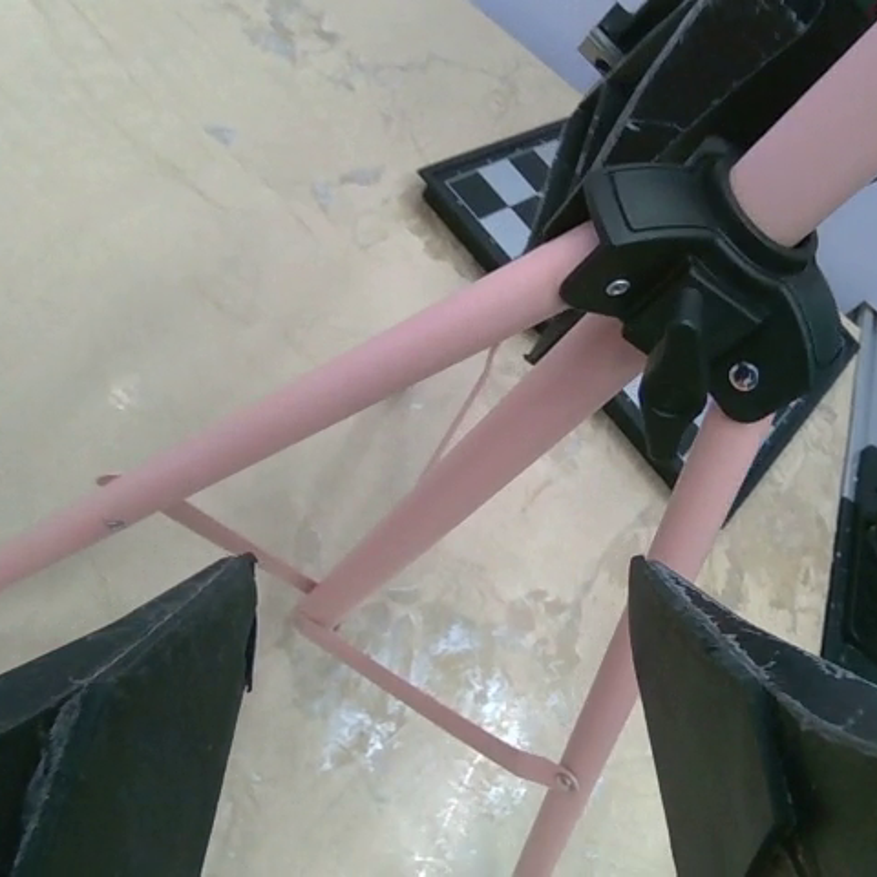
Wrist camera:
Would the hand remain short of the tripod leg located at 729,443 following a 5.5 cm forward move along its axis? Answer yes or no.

no

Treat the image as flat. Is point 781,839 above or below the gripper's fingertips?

below

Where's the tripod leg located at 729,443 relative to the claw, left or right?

right

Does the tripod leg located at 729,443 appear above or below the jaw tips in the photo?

above

